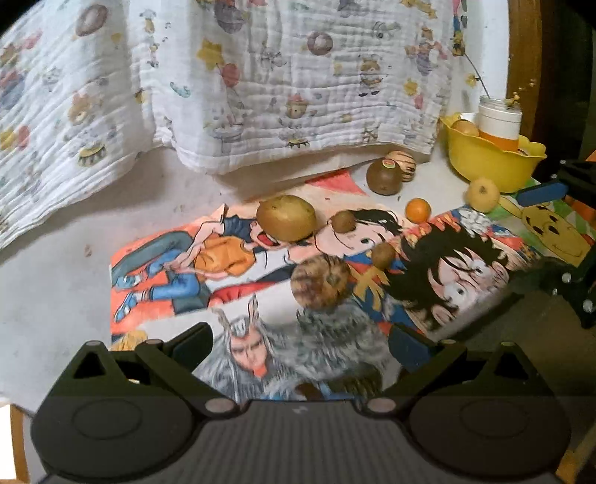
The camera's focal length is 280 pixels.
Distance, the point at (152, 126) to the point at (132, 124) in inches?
Close to 1.0 inches.
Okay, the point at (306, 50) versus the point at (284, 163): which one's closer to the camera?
The point at (306, 50) is closer.
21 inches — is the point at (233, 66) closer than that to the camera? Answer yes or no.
yes
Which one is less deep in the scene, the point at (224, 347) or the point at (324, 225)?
The point at (224, 347), by the look of it.
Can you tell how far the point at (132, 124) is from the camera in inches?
Depth: 9.0 inches.
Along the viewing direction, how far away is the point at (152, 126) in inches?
Looks like 9.8 inches.
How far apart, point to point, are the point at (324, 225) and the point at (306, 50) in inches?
My estimate is 8.8 inches.
